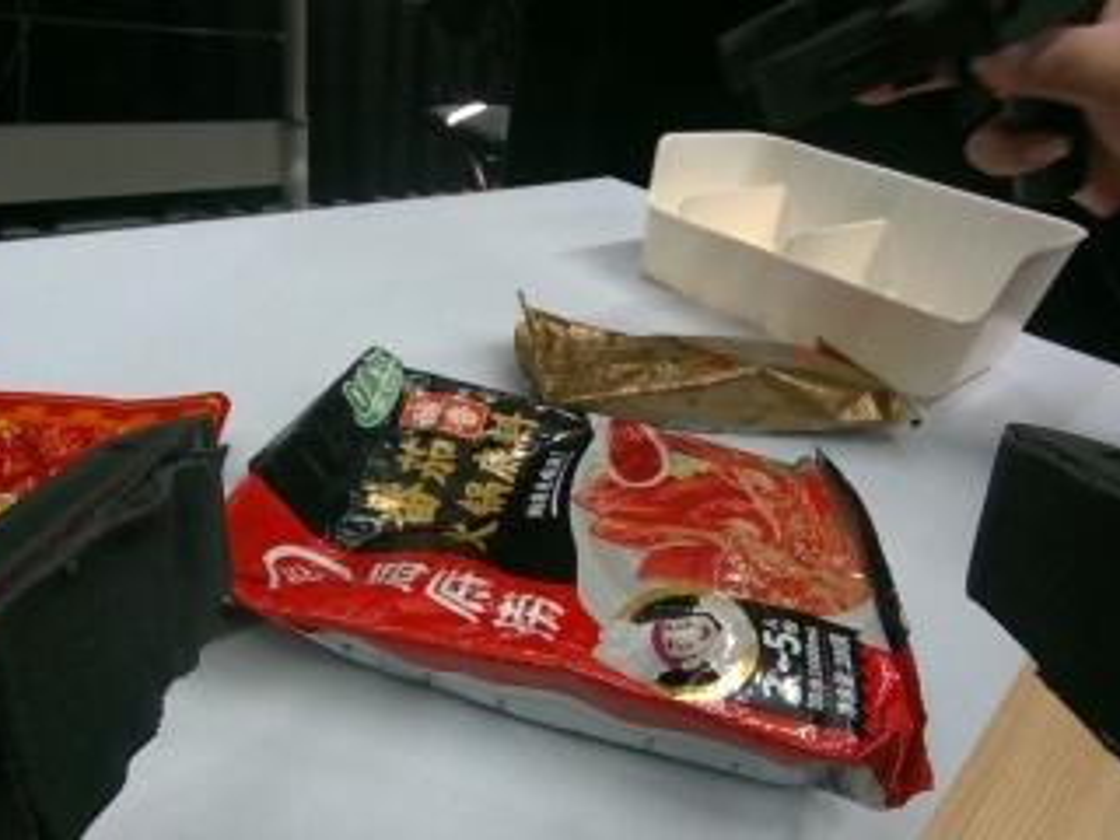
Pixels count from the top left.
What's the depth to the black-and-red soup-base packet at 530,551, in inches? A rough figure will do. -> Roughly 9 inches.
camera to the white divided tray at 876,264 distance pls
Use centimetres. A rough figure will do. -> The depth is 53 centimetres.
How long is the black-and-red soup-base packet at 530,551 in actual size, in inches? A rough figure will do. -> I make the black-and-red soup-base packet at 530,551 about 8 inches.
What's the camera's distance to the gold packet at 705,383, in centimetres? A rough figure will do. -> Its depth is about 34 centimetres.
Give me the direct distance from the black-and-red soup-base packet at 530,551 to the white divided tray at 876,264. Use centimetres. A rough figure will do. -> About 40 centimetres apart.
